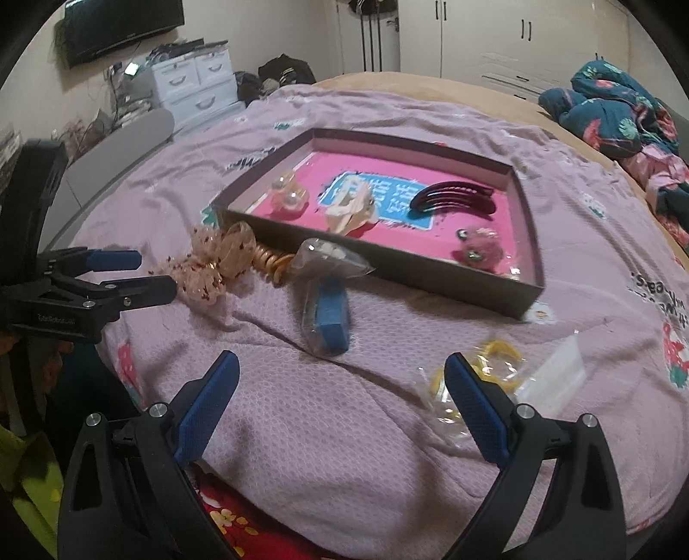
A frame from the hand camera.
Q1. From this vantage point, how far off is the surface at (504, 91) (centimeters)?
A1. Close to 161.9 cm.

Q2. What depth would a depth sensor at the camera report for the surface at (561, 218) (centimeters)?
A2. Depth: 25.0 cm.

Q3. Quick one: depth of the surface at (382, 472) (centimeters)?
A3. Maybe 11.7 cm.

Q4. How far away from the viewer does the surface at (445, 395) sit (centimeters)?
A4. Roughly 13.2 cm.

